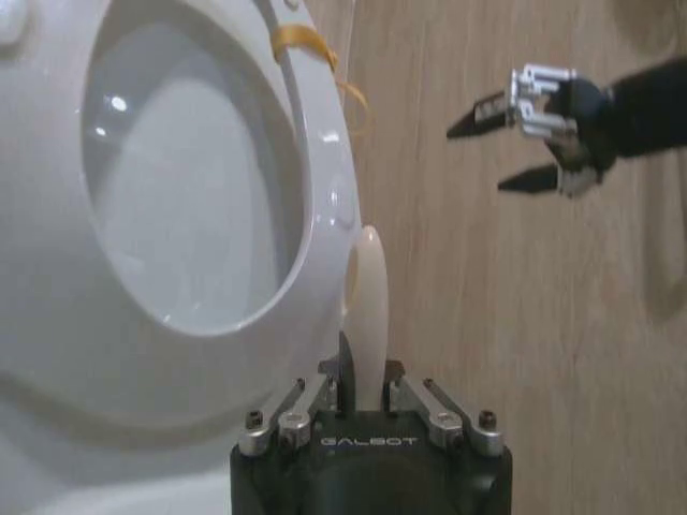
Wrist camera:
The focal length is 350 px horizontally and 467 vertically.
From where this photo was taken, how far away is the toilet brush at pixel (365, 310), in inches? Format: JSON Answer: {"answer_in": 6.5}
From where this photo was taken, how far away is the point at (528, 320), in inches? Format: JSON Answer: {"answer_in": 22.6}
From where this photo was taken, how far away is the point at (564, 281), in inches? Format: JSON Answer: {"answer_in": 21.7}
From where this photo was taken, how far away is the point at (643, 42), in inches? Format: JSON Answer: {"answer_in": 21.1}
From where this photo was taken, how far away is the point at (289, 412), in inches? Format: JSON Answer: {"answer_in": 5.1}
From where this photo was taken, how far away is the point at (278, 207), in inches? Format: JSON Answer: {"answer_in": 18.1}
